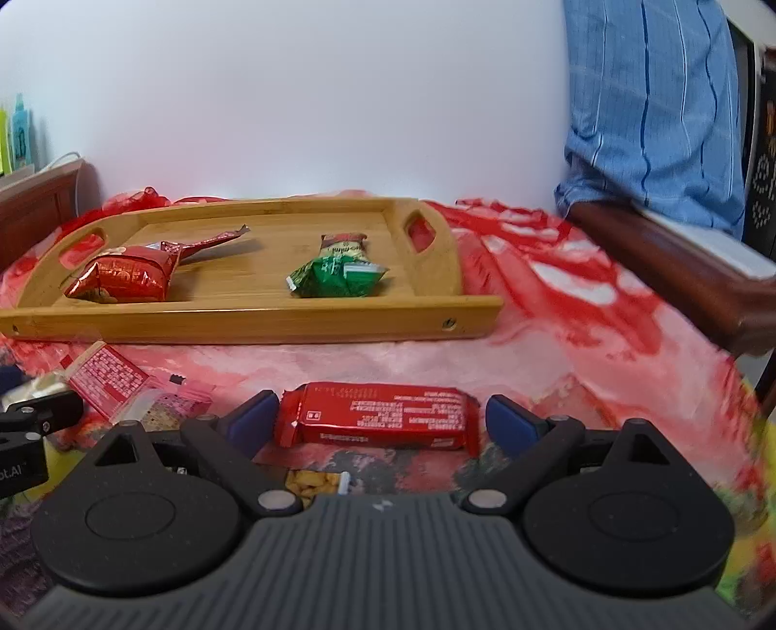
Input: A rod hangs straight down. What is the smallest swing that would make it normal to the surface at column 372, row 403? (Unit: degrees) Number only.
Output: 4
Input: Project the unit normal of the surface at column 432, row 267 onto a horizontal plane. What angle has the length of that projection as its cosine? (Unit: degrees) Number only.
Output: 45
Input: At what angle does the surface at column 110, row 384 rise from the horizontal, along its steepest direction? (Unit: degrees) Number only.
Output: 3
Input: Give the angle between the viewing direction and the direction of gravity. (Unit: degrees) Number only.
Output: 55
